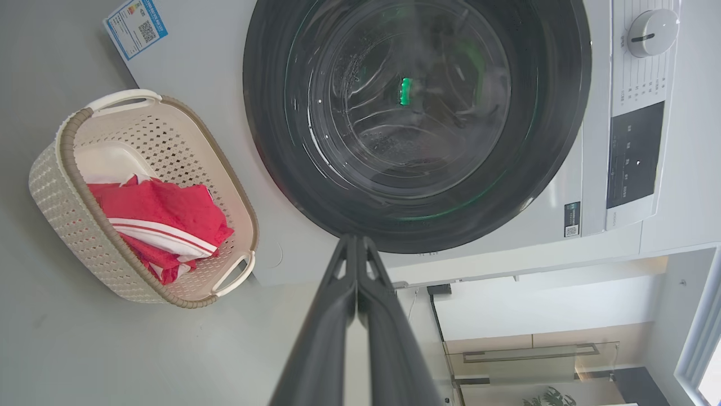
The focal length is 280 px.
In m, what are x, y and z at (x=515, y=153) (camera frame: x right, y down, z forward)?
(0.218, -0.088, 0.388)

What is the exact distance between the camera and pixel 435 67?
15.77 inches

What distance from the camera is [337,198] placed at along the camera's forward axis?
45.6 cm

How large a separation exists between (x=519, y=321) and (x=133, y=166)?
330.0cm

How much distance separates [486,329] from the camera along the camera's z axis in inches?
113.65

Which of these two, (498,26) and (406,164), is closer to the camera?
(498,26)

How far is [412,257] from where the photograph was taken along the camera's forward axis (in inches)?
19.97

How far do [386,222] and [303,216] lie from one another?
5.85 inches

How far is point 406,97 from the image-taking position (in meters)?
0.431

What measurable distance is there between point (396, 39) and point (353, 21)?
0.067 meters

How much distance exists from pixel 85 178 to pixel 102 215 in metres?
0.186

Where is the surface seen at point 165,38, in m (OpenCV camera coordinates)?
(-0.288, -0.261, 0.392)

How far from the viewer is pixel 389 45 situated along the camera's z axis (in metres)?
0.399

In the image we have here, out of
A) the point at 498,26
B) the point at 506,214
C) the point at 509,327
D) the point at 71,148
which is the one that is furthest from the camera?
the point at 509,327

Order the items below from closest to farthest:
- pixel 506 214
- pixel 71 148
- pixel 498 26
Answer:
1. pixel 71 148
2. pixel 498 26
3. pixel 506 214

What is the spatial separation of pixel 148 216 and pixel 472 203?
0.452 m

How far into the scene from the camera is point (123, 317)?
0.382 m

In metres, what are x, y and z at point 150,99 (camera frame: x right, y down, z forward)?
(-0.269, -0.149, 0.344)

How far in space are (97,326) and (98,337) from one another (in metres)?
0.015

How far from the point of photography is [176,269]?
398 mm

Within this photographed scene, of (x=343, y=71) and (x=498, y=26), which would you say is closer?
(x=498, y=26)

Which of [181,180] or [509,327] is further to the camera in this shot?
[509,327]

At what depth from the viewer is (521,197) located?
15.64 inches
